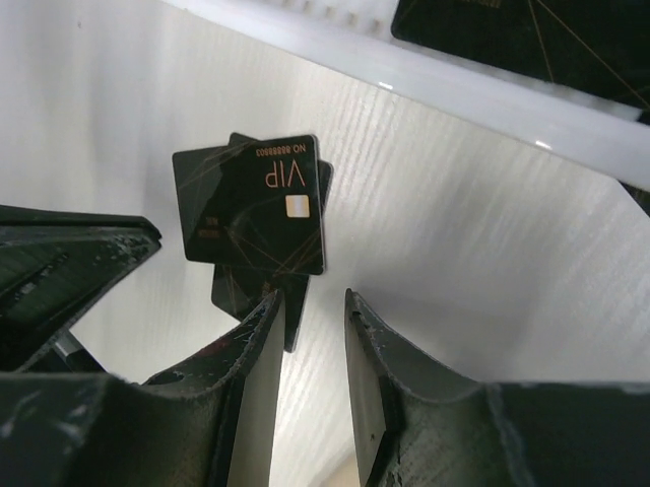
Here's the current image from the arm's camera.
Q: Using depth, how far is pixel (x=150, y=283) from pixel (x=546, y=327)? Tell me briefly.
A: 20.0 centimetres or so.
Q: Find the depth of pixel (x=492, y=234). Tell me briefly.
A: Looks like 11.8 centimetres.
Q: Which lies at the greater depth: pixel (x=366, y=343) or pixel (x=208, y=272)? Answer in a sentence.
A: Pixel (x=208, y=272), it's more distant.
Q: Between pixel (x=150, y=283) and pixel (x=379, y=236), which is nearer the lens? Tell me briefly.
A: Pixel (x=379, y=236), it seems.
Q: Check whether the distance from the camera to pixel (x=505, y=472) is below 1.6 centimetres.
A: no
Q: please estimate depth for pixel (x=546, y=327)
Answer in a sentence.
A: It's about 11.5 centimetres away.
